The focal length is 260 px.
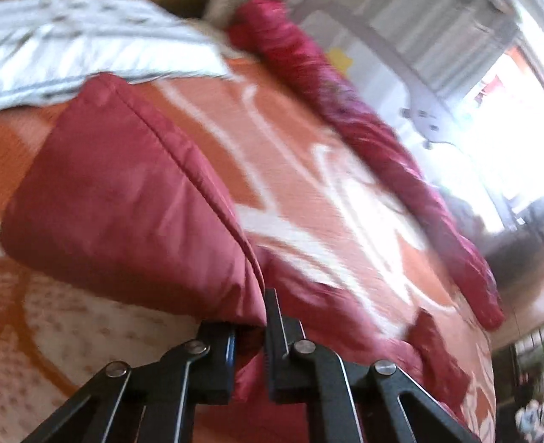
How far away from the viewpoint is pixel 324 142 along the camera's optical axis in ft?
2.128

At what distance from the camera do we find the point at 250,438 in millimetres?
152

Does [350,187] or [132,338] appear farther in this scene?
[350,187]

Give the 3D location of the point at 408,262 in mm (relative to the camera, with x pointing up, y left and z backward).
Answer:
(-97, -336, -572)

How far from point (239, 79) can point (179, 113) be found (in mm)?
286

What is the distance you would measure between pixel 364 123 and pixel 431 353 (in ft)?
2.318

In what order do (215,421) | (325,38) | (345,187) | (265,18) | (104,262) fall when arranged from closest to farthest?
(104,262) → (215,421) → (345,187) → (265,18) → (325,38)

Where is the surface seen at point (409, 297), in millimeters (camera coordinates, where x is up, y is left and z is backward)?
(-153, -288, -475)

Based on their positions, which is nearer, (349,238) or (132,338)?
(132,338)

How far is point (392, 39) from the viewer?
4.915 ft

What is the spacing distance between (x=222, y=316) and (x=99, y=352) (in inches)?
4.74

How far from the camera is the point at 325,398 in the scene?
0.052 meters

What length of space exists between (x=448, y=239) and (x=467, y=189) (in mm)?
669

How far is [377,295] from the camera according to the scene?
395 mm

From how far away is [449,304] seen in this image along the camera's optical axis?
652mm

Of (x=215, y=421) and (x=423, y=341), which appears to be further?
(x=423, y=341)

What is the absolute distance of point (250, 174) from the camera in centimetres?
35.8

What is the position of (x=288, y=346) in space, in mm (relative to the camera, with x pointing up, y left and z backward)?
(-39, -6, -75)

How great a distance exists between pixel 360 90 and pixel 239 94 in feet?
3.459

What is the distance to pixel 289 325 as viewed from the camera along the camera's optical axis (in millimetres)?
86

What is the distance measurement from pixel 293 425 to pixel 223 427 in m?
0.052

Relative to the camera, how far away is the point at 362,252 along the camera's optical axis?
0.440 m

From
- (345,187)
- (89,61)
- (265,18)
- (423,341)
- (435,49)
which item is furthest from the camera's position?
(435,49)
